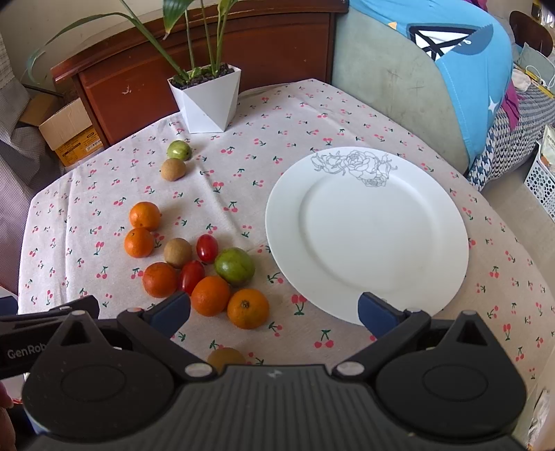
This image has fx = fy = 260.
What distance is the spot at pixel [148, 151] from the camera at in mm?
332 mm
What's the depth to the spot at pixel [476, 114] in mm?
237 mm
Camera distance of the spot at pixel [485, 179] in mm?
341 mm
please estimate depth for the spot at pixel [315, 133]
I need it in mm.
327 mm
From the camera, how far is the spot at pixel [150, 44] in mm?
261 mm
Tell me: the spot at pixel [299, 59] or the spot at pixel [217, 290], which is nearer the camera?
the spot at pixel [217, 290]
